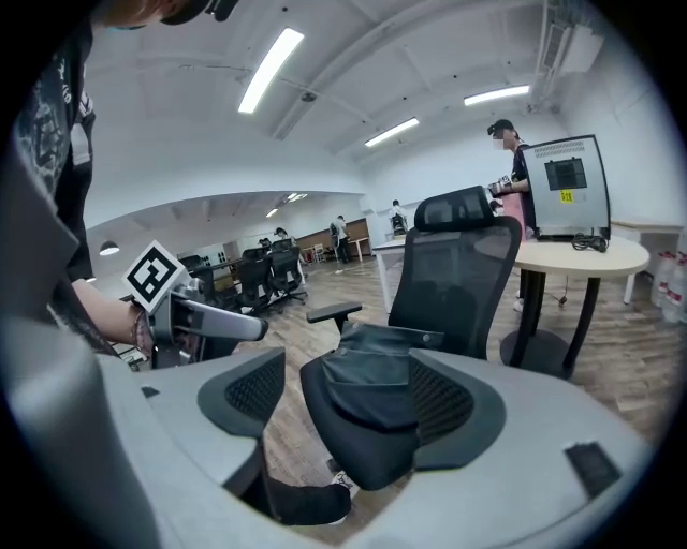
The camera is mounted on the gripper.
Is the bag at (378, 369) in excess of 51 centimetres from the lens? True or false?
False.

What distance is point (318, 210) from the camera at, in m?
5.511 metres.

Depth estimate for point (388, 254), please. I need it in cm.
164.0 centimetres.

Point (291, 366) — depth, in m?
1.208 metres.

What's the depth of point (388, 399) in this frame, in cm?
31.8 centimetres.

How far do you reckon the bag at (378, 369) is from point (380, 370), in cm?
0.6 centimetres.

